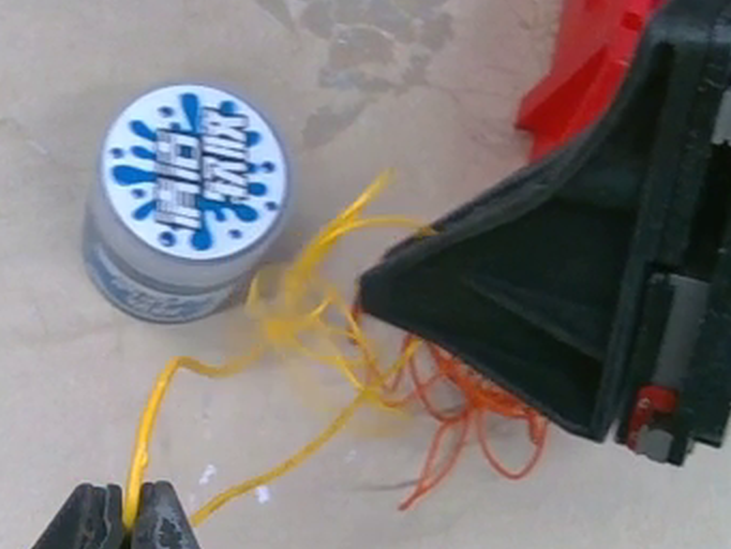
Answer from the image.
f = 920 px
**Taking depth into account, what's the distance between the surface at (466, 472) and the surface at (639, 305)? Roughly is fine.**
Close to 0.17 m.

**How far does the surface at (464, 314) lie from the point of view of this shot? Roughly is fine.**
Its depth is about 0.25 m.

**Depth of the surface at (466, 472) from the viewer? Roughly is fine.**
The depth is 0.37 m.

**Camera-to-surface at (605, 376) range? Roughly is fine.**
The surface at (605, 376) sits about 0.22 m away.

